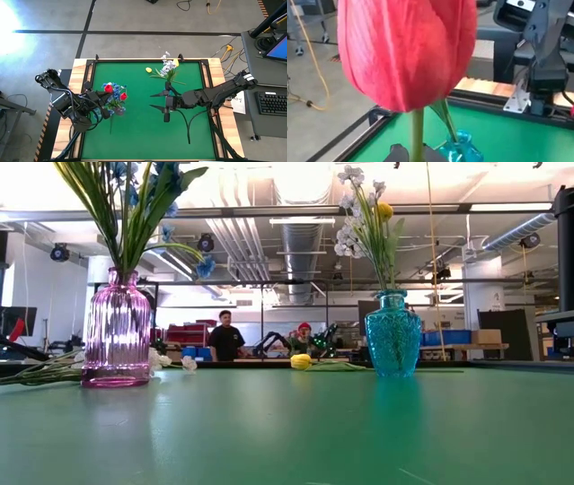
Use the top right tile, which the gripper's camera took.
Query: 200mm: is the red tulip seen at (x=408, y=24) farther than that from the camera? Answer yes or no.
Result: No
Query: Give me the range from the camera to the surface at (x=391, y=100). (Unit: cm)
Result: 8.1cm
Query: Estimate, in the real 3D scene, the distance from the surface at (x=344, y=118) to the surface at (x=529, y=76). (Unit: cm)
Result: 198.5cm
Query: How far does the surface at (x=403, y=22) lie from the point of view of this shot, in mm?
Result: 74mm
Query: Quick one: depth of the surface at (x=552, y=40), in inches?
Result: 10.6in
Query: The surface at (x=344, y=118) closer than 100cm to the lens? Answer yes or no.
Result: No
